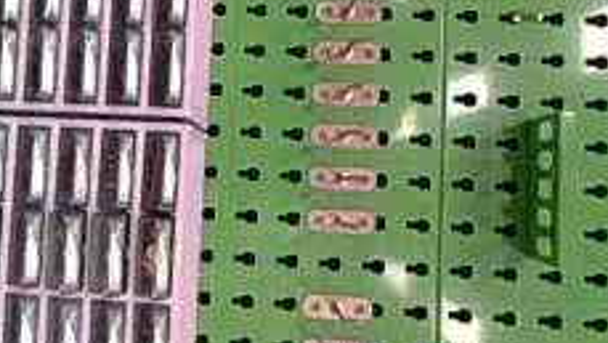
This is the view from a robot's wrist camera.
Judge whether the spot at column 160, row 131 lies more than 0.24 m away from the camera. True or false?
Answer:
True.
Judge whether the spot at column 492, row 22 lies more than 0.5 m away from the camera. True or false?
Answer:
True.
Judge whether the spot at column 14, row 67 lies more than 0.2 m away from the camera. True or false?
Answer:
True.
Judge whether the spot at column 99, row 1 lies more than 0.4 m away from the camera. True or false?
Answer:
True.
